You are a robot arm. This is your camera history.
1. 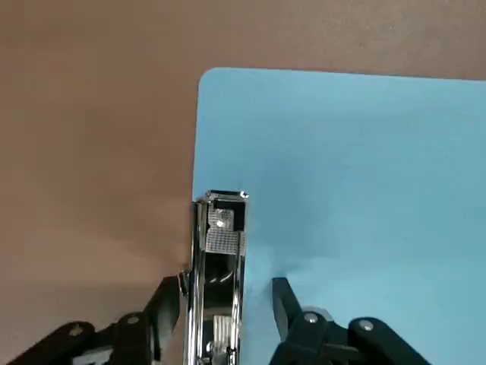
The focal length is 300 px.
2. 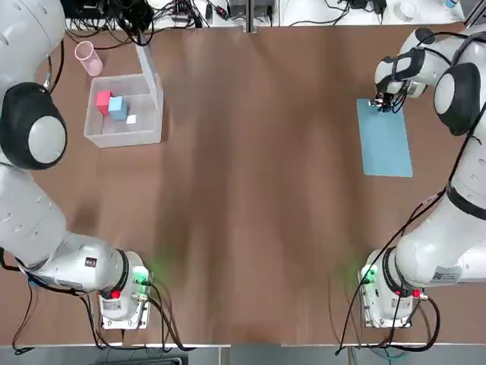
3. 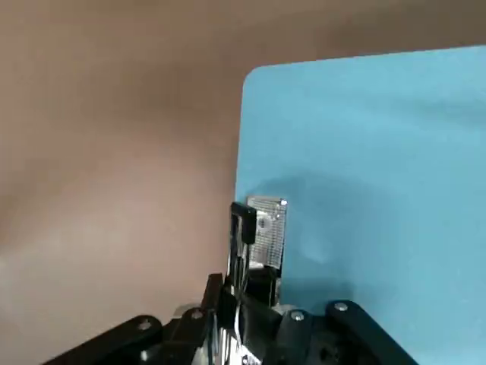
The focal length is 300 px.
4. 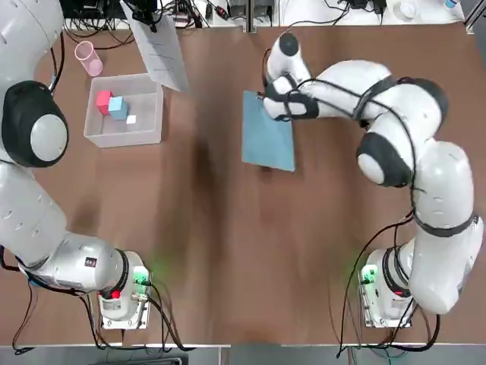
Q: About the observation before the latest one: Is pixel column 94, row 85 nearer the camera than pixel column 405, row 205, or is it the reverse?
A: pixel column 405, row 205
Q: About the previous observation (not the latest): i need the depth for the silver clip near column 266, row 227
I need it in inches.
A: 5.9
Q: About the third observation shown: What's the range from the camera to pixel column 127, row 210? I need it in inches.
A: 9.6
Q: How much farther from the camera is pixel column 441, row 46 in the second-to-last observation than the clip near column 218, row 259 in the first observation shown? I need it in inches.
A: 0.8
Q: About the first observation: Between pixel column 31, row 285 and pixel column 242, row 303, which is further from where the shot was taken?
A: pixel column 31, row 285
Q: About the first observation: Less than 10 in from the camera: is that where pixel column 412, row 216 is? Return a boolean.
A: true
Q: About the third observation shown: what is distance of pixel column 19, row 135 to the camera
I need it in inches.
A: 10.1
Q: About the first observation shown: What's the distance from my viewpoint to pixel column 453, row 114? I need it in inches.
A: 5.4
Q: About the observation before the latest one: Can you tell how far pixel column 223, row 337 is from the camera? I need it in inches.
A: 5.5
